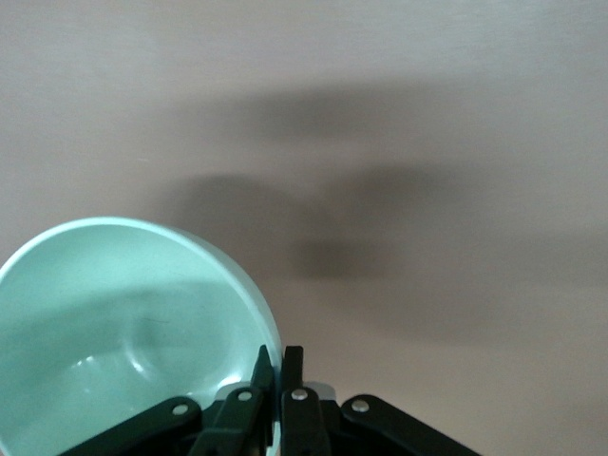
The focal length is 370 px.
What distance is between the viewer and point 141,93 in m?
0.253

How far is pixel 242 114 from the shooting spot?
0.791ft

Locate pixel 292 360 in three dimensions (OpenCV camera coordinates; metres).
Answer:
(-0.006, 0.052, 0.144)

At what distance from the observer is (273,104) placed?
233 millimetres

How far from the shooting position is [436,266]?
0.248 meters

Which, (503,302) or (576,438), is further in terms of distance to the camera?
(576,438)

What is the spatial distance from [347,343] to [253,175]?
5.98 inches

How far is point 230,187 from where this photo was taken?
0.873 feet

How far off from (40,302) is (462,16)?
0.242 m

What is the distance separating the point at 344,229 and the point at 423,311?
0.083 meters

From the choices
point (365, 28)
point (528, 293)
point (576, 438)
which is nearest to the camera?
point (365, 28)

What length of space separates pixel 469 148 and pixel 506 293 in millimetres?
102

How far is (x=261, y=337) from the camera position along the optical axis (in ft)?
0.561

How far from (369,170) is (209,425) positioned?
17.3 centimetres

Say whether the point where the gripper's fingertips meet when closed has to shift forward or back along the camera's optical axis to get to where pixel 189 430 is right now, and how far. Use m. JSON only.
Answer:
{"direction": "back", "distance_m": 0.059}

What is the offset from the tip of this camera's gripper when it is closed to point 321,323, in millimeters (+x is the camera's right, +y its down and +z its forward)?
(23, 15, 130)

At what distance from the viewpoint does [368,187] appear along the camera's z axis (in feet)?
0.786

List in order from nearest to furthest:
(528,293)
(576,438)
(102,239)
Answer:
1. (102,239)
2. (528,293)
3. (576,438)

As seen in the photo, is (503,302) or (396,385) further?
(396,385)

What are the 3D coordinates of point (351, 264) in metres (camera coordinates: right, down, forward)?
(0.033, 0.025, 0.265)

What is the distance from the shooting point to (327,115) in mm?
227

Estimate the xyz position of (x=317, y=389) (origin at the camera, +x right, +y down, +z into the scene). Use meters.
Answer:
(0.004, 0.058, 0.133)

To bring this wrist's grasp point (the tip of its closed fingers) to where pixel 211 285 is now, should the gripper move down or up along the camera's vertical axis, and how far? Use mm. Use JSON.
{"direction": "up", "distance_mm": 34}

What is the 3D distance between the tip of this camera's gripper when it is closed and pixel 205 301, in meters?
0.047

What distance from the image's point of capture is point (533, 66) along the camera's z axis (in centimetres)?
19.0

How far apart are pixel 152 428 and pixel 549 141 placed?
0.229m
